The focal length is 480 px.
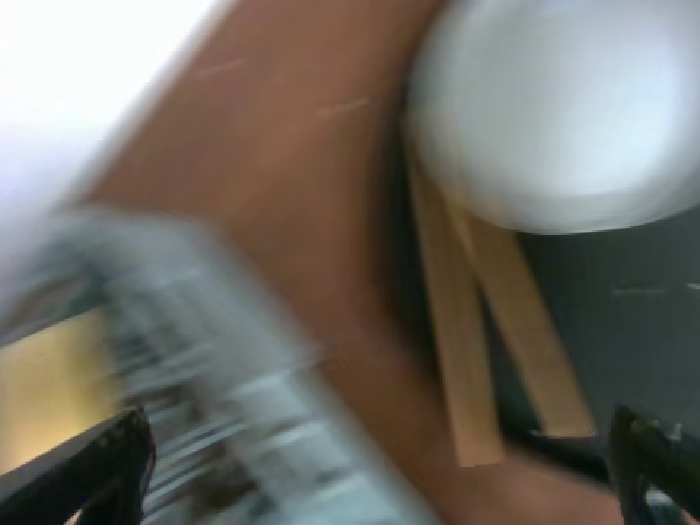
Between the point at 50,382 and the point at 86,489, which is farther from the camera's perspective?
the point at 50,382

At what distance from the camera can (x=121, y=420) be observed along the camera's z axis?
0.293 ft

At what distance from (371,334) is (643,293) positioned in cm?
18.3

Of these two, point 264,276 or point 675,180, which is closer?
point 675,180

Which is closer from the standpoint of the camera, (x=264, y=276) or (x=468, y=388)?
(x=468, y=388)

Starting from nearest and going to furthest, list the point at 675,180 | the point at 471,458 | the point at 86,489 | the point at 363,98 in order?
the point at 86,489 → the point at 675,180 → the point at 471,458 → the point at 363,98

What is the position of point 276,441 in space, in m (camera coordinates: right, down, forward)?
(-0.041, 0.100, 0.269)

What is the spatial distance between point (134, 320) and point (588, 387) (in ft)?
0.949

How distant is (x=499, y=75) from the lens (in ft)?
1.045

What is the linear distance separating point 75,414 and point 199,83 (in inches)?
11.24

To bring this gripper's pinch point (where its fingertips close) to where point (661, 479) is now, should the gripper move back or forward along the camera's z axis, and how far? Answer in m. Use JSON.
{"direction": "back", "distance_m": 0.021}

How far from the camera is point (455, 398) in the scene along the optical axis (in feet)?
1.053

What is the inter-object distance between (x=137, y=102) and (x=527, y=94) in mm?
328

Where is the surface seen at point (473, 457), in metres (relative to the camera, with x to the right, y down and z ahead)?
(0.084, 0.132, 0.316)

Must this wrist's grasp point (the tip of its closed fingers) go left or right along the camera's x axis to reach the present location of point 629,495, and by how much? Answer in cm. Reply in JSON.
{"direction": "right", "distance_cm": 4.6}

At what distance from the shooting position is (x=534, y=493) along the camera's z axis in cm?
30.0

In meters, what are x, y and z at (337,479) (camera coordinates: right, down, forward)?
(-0.007, 0.127, 0.277)

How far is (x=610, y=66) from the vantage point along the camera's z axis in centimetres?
29.3

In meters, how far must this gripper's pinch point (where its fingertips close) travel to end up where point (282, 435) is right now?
0.197

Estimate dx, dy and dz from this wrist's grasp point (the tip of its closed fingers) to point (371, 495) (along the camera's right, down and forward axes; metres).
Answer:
(0.007, 0.103, 0.183)

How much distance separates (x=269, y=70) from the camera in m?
0.398

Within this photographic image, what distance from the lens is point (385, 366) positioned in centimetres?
34.3

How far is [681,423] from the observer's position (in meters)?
0.267

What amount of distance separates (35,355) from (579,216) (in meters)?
0.345

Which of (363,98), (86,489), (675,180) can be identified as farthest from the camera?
(363,98)

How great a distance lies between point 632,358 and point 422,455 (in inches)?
6.04

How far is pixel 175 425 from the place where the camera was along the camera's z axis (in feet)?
0.954
